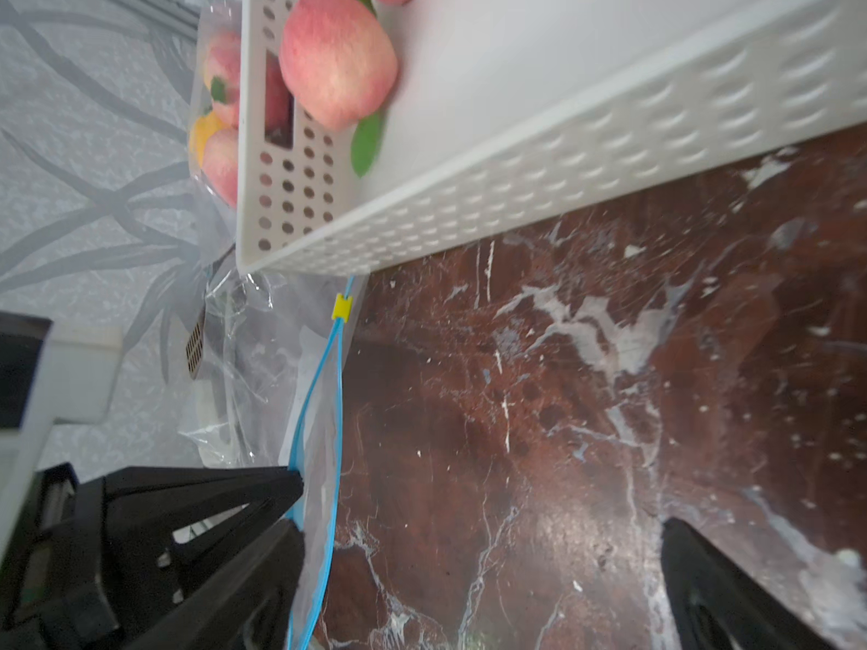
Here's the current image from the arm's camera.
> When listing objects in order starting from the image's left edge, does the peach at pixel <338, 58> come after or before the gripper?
before
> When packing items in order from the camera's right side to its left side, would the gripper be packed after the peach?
no
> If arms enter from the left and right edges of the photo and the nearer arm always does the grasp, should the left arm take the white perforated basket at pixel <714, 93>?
no
